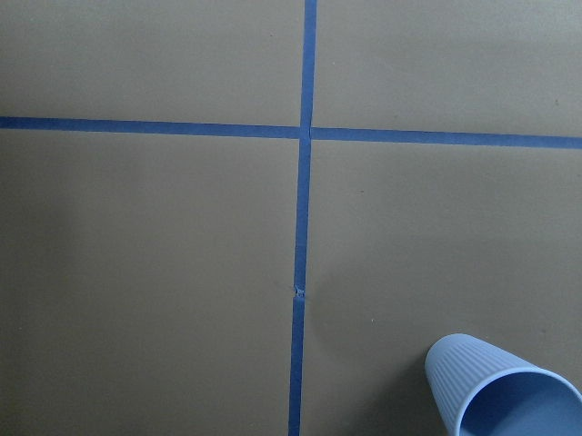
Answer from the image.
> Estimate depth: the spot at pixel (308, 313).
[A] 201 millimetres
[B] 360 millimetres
[B] 360 millimetres
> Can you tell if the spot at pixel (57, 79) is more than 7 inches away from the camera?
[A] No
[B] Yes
[B] Yes
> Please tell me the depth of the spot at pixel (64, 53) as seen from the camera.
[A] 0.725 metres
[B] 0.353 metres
[B] 0.353 metres
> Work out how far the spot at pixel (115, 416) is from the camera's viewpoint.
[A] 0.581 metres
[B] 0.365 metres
[B] 0.365 metres
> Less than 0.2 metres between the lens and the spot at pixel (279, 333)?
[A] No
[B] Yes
[A] No
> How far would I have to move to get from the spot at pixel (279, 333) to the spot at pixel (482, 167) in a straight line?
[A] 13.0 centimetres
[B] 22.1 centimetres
[B] 22.1 centimetres
